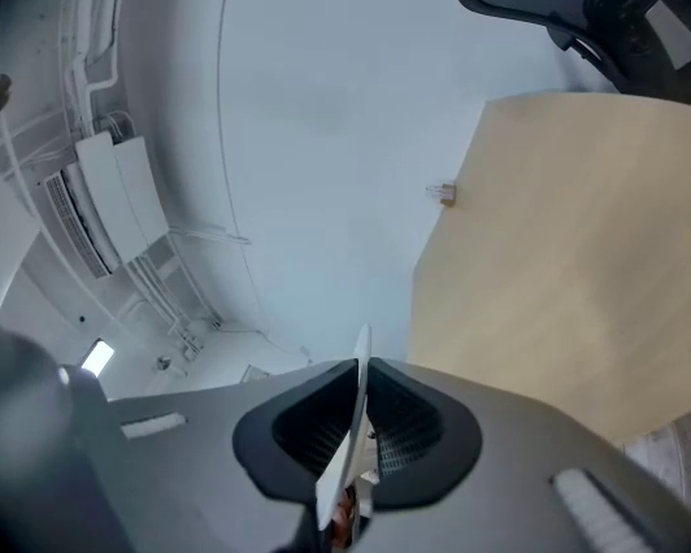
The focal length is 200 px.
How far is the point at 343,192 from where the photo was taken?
3.393 feet

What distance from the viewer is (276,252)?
1562 millimetres

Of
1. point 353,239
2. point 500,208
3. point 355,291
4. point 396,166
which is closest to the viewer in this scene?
point 500,208

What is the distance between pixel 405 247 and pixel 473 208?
58.7cm

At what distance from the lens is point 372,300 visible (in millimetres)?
1574

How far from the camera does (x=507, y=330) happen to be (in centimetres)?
28.8

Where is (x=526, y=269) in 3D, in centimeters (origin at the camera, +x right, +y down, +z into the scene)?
(32.6, -0.9, 27.0)

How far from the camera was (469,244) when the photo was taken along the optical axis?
21.00 inches

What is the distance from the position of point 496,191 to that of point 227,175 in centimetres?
156.3

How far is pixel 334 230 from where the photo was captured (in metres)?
1.23

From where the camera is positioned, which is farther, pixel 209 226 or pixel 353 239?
pixel 209 226

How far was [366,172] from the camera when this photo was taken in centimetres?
91.0

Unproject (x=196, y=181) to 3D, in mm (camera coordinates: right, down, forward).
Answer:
(-1253, -767, 1341)

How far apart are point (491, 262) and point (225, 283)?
257.4 cm

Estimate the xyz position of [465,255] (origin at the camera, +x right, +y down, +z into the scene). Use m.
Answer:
(0.376, -0.065, 0.545)

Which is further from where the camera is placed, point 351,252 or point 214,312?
point 214,312

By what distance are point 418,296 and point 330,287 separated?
0.84 m

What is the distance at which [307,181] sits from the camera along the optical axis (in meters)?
1.06

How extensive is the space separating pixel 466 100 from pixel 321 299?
170.9cm

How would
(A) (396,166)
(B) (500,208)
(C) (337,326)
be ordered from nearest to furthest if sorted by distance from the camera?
(B) (500,208), (A) (396,166), (C) (337,326)

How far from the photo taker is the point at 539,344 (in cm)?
20.4

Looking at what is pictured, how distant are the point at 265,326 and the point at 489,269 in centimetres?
278.3
